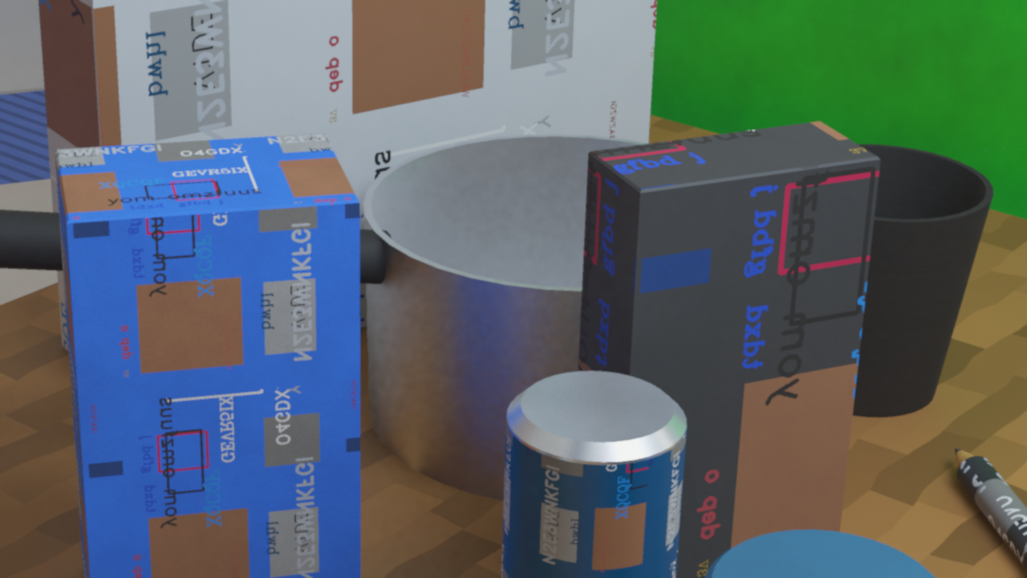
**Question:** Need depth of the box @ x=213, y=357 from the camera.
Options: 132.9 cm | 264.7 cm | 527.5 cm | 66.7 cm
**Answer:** 66.7 cm

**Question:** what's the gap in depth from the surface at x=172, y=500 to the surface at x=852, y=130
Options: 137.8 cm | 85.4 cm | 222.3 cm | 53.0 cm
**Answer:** 53.0 cm

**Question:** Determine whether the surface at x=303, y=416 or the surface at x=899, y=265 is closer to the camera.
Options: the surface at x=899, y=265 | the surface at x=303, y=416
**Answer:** the surface at x=303, y=416

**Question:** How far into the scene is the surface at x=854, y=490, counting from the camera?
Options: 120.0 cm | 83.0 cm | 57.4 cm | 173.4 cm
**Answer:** 83.0 cm

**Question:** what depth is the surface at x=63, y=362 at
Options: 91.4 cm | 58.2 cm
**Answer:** 91.4 cm

